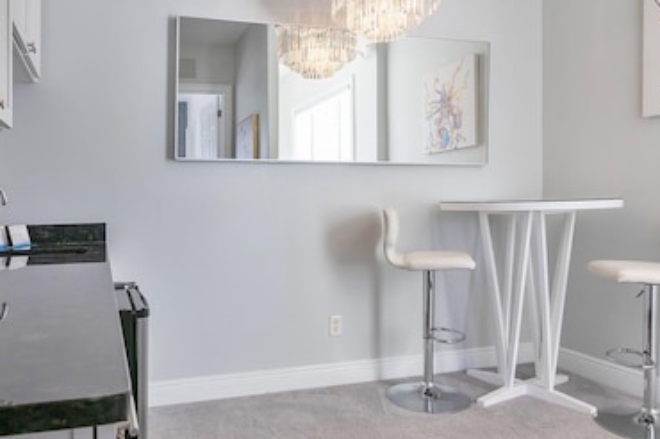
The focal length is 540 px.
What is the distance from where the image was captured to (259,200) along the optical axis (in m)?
2.92

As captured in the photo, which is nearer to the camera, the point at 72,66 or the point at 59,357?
the point at 59,357

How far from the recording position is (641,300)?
3.02 meters

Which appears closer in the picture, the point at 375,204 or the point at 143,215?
the point at 143,215

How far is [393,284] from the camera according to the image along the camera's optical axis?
3219mm

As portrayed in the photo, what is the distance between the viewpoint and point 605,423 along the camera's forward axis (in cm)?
262

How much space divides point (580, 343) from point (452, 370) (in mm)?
762

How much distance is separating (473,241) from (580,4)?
59.4 inches

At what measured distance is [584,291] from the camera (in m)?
3.38

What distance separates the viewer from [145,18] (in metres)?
2.67

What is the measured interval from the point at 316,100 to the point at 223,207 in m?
0.77

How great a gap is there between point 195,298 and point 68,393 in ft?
7.44

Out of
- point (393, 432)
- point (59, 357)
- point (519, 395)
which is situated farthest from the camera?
point (519, 395)

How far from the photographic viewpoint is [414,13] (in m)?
2.67

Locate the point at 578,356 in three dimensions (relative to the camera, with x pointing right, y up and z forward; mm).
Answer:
(1456, -817, 3376)

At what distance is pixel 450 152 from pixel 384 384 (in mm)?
1421

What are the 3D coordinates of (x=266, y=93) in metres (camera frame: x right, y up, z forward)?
(-0.35, 0.66, 2.86)

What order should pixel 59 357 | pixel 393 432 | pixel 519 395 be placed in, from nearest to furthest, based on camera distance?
1. pixel 59 357
2. pixel 393 432
3. pixel 519 395

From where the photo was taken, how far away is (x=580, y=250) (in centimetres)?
339

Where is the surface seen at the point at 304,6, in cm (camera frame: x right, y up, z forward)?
(-16, 116, 301)

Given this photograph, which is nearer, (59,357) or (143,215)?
(59,357)

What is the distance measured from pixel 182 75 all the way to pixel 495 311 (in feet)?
6.88

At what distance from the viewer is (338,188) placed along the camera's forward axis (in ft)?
10.2
